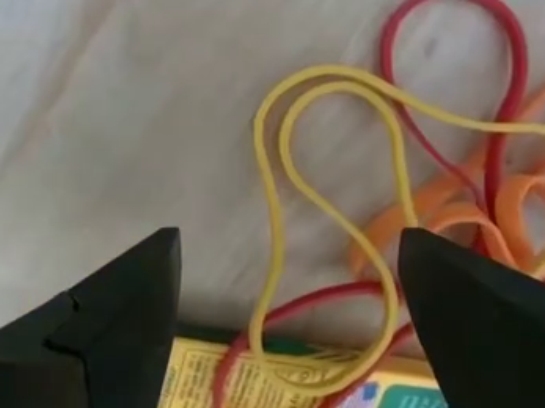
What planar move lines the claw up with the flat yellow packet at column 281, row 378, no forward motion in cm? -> 0.2 centimetres left; 3.6 centimetres down.
